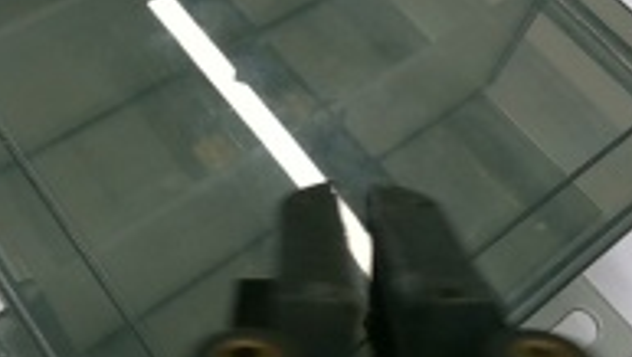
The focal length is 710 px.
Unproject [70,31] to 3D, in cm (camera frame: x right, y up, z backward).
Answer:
(-5.0, 3.0, -14.4)

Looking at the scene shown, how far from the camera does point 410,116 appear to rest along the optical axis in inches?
6.62

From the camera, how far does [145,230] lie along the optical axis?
0.338 feet

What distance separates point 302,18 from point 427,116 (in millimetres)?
47

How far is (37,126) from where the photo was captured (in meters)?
0.160

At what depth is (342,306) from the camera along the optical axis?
0.077m

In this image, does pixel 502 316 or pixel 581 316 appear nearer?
pixel 502 316

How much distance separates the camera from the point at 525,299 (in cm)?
10.9

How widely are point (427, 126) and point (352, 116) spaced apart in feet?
0.188

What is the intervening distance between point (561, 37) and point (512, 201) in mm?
41

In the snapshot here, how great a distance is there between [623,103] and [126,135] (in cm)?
11.5

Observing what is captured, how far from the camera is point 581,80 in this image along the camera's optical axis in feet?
0.557

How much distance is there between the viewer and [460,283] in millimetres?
80

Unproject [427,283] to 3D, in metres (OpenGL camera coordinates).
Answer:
(0.012, -0.012, -0.080)

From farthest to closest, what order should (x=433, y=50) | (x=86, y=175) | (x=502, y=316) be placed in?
(x=86, y=175) > (x=433, y=50) > (x=502, y=316)

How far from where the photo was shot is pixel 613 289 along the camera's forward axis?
0.568ft

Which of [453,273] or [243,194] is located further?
[243,194]

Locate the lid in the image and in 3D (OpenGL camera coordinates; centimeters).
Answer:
(93, 57), at (-4.8, 2.6, -15.4)
